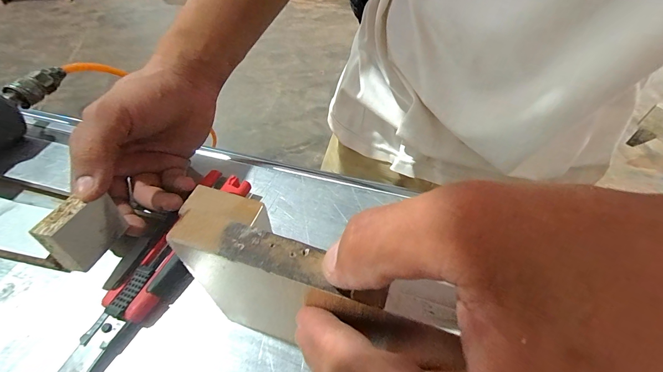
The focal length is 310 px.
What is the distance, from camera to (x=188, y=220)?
12.6cm

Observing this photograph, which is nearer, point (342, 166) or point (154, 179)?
point (154, 179)

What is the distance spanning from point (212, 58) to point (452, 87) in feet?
0.704

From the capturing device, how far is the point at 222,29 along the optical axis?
263 mm

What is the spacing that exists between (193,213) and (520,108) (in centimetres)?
24.2

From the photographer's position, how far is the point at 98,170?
7.48 inches

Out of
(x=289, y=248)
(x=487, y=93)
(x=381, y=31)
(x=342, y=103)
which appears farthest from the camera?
(x=342, y=103)

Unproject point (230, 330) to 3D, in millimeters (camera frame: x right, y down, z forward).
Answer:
(-63, 91, 197)

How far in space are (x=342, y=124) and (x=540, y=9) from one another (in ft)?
0.894

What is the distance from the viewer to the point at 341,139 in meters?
0.437

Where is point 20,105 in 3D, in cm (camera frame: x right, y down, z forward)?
(-31.2, -8.1, 31.4)

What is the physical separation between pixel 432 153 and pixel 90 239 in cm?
32.5

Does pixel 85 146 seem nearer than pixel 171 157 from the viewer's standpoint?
Yes

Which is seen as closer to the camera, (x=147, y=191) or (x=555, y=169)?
(x=147, y=191)

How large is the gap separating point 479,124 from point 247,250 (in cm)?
25.1

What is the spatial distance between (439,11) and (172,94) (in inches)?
8.45

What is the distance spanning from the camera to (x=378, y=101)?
37.3 centimetres

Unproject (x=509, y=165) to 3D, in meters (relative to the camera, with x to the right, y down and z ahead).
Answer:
(0.181, -0.021, 0.317)

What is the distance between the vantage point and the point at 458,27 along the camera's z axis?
0.776 ft

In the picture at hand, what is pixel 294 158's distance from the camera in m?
1.562

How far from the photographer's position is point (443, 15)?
243mm

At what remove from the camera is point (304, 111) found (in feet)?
5.899

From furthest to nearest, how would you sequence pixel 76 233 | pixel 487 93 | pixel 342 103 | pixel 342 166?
pixel 342 166, pixel 342 103, pixel 487 93, pixel 76 233
